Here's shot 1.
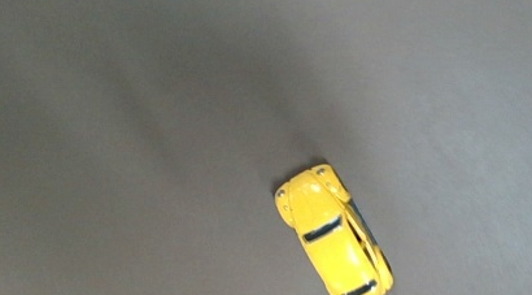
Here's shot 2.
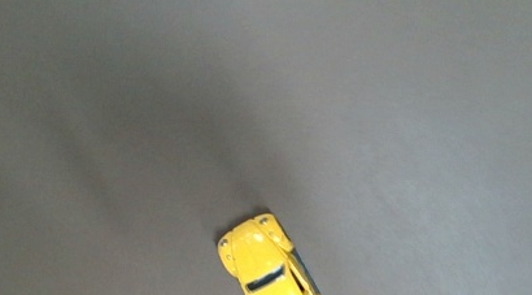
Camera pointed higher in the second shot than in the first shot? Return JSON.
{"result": "yes"}
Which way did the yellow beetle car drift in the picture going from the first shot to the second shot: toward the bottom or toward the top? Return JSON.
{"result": "toward the bottom"}
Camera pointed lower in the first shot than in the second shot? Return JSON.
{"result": "yes"}
